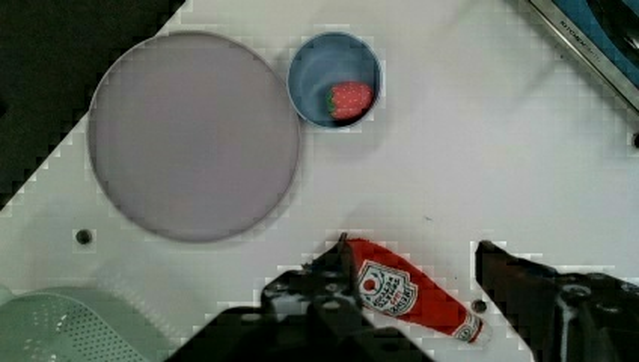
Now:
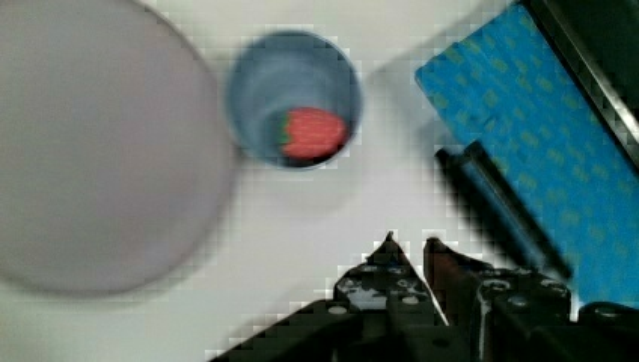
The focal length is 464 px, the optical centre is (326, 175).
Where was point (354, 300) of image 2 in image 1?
on the gripper
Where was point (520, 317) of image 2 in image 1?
on the gripper
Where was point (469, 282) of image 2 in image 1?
on the gripper
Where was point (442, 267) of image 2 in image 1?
on the gripper
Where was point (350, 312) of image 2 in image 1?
on the gripper
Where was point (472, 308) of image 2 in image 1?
on the gripper
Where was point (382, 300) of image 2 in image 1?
on the gripper
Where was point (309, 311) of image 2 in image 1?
on the gripper
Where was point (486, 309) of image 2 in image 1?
on the gripper
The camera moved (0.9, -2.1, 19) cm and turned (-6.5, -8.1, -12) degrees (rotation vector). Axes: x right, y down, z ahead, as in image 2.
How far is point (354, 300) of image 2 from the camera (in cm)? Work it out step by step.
In image 1: it moves with the camera, so can't triangulate
Estimated depth ≈ 11.8 cm
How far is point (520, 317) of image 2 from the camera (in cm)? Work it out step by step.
In image 1: it moves with the camera, so can't triangulate
Estimated depth ≈ 10.4 cm
